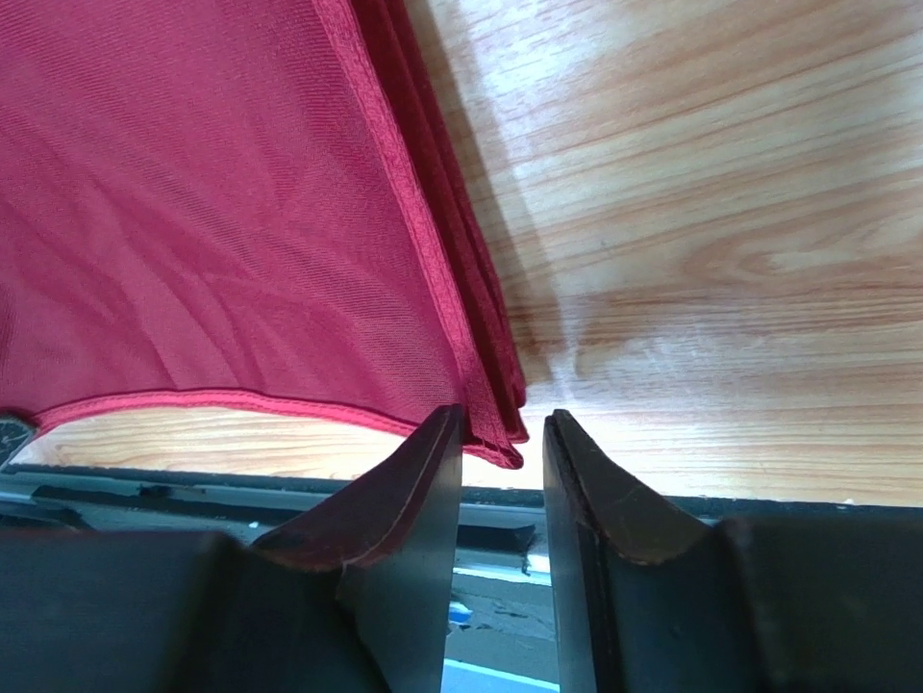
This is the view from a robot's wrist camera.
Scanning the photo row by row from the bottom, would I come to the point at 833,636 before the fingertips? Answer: yes
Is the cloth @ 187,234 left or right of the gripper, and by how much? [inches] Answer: left 3.2in
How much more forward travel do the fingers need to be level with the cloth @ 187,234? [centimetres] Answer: roughly 4.3cm
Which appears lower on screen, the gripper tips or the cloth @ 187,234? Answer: the gripper tips
